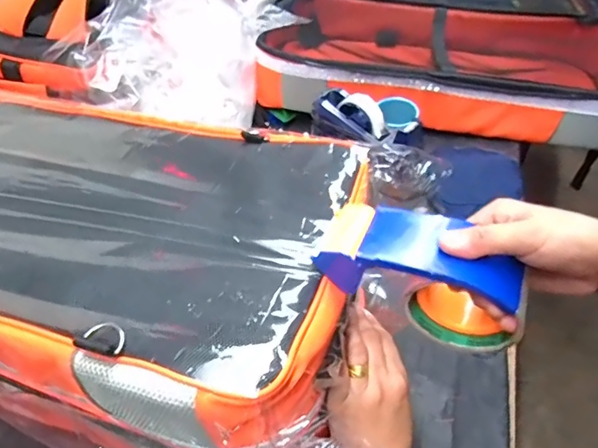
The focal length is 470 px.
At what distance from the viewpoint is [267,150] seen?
47.7cm

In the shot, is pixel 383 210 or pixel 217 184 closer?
pixel 383 210

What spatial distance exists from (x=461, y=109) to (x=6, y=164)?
2.267ft

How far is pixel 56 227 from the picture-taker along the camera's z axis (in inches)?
15.48

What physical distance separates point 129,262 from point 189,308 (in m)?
0.072

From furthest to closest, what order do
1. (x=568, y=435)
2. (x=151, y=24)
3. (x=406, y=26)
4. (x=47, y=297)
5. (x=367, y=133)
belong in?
1. (x=568, y=435)
2. (x=406, y=26)
3. (x=151, y=24)
4. (x=367, y=133)
5. (x=47, y=297)

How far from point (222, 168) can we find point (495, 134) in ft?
1.880

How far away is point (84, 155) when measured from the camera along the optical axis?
0.474 metres

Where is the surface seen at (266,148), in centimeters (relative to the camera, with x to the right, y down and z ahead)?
(-3.4, -7.7, 47.9)

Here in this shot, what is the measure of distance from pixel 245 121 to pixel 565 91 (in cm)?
54.3

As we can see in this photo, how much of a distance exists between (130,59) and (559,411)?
139.1 cm

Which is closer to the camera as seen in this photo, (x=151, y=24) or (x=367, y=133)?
(x=367, y=133)

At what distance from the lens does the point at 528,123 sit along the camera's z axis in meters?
0.808

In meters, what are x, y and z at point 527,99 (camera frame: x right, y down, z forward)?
(0.390, -0.213, 0.797)

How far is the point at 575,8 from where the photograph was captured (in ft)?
3.776

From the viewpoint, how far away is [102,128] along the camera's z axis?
1.714 feet

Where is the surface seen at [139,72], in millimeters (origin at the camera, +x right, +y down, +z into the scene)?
(-274, -262, 803)

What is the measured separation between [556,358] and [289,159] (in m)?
1.221

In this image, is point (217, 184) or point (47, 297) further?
point (217, 184)

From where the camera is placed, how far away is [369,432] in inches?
15.03

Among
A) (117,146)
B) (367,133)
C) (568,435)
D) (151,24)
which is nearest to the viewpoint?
(117,146)

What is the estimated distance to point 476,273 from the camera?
31.5cm

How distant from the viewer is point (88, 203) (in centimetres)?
41.7
